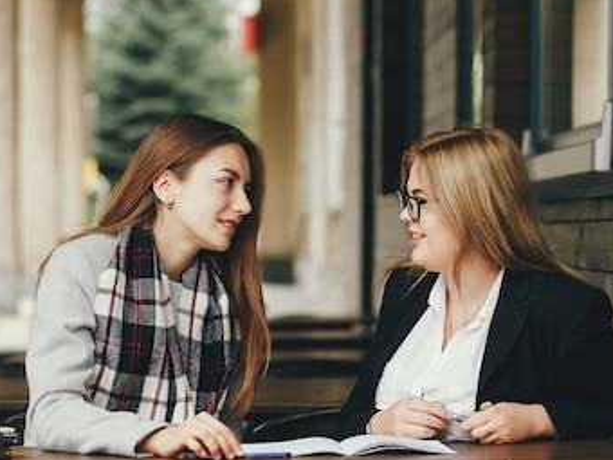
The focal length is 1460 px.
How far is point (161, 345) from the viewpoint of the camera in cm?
315

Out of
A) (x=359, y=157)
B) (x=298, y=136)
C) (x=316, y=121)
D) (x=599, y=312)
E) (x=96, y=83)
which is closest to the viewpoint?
(x=599, y=312)

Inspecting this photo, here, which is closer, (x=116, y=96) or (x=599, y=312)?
(x=599, y=312)

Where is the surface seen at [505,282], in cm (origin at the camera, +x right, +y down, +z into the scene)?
(45, 12, 330)

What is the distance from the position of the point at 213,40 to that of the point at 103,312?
38244mm

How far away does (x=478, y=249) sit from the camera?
336 cm

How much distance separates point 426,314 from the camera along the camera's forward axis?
3469 millimetres

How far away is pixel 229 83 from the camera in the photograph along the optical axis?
40.1 meters

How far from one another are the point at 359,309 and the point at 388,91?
189cm

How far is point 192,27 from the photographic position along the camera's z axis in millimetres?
40097

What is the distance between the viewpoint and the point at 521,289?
10.7ft

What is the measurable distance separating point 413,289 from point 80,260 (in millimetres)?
870

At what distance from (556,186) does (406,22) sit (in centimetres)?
460

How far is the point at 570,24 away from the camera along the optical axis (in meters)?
5.11

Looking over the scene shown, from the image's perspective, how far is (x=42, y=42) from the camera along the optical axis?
853 inches

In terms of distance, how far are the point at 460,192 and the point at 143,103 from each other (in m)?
37.2

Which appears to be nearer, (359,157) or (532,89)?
(532,89)

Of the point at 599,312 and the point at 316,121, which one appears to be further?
the point at 316,121

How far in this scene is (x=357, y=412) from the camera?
11.2 ft

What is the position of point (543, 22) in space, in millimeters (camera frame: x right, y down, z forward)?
(887, -776, 5465)

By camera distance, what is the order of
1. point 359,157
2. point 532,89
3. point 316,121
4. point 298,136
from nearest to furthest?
1. point 532,89
2. point 359,157
3. point 316,121
4. point 298,136

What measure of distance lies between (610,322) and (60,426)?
1215mm

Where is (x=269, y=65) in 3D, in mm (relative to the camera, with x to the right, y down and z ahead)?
(-598, -2652, 23568)
